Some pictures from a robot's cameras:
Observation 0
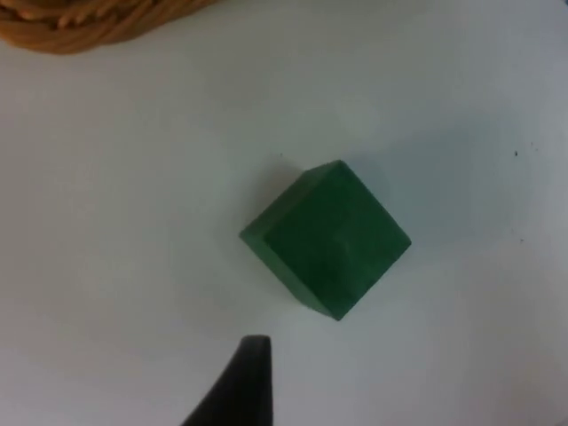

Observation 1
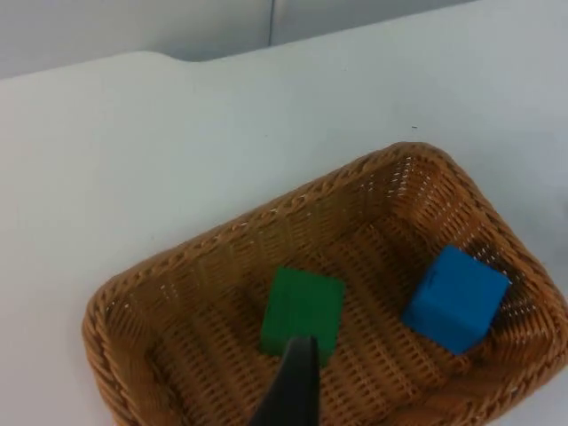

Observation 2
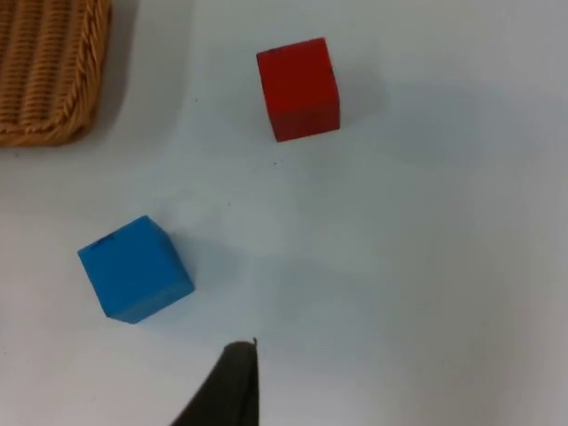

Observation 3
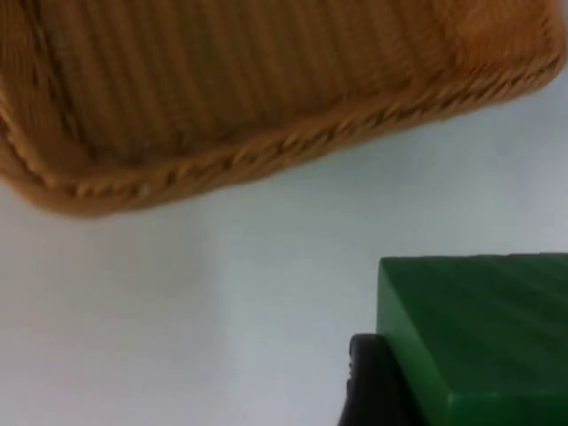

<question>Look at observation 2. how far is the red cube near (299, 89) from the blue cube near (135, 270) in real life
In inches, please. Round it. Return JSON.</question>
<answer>{"estimate_in": 6}</answer>
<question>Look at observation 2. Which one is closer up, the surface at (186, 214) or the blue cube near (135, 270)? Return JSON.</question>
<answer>{"estimate": "blue cube near (135, 270)"}</answer>
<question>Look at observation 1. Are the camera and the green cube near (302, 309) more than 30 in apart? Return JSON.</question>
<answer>{"estimate": false}</answer>
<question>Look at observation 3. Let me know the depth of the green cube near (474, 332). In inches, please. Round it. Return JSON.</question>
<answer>{"estimate_in": 3}</answer>
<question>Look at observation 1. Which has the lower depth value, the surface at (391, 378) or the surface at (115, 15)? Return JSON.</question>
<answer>{"estimate": "surface at (391, 378)"}</answer>
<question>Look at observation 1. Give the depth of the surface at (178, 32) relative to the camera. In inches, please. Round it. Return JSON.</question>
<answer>{"estimate_in": 20}</answer>
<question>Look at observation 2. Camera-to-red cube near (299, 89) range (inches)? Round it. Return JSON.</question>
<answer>{"estimate_in": 15}</answer>
